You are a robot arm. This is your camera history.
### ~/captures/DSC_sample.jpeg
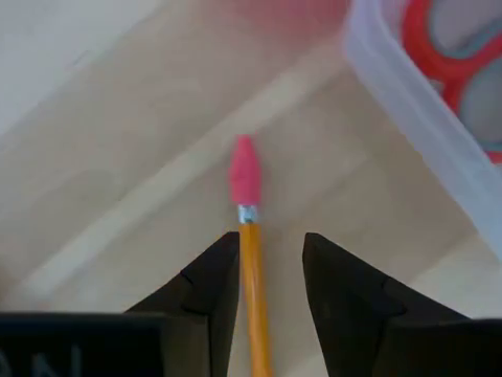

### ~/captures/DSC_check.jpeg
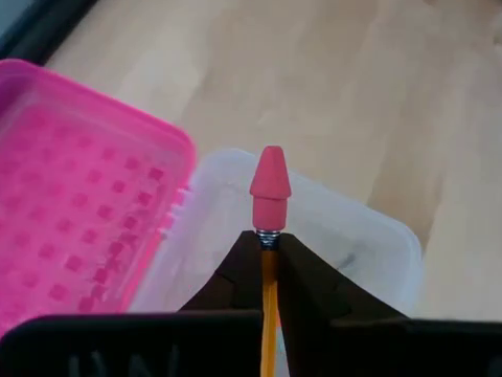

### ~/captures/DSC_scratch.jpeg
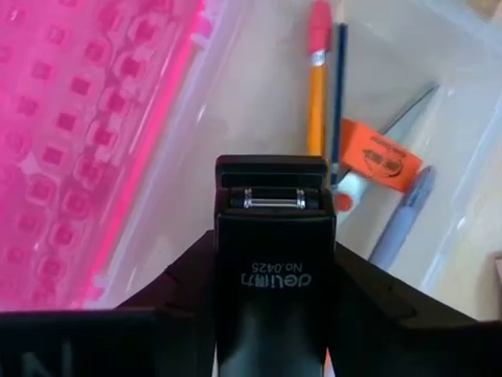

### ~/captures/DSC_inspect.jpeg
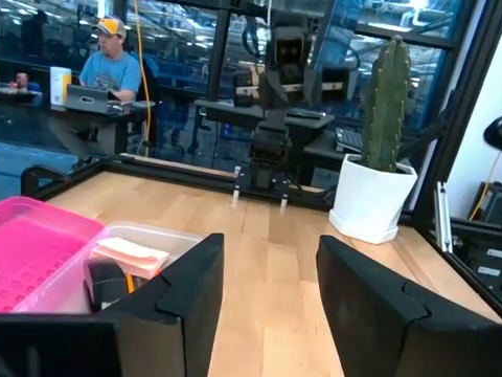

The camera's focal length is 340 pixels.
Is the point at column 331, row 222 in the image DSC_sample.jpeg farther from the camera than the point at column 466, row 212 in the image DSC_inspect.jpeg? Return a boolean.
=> false
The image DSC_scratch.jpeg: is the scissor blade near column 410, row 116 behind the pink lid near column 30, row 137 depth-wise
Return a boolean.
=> true
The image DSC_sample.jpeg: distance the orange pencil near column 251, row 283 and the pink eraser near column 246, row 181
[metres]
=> 0.038
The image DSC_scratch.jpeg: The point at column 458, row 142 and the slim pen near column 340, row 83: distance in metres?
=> 0.080
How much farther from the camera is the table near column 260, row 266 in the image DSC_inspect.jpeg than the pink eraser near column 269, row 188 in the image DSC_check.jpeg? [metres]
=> 0.411
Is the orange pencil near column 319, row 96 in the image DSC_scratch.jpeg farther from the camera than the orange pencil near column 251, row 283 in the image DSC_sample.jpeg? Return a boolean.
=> true
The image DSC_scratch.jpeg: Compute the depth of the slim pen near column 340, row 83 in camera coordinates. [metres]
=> 0.167
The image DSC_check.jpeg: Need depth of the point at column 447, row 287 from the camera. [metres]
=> 0.228
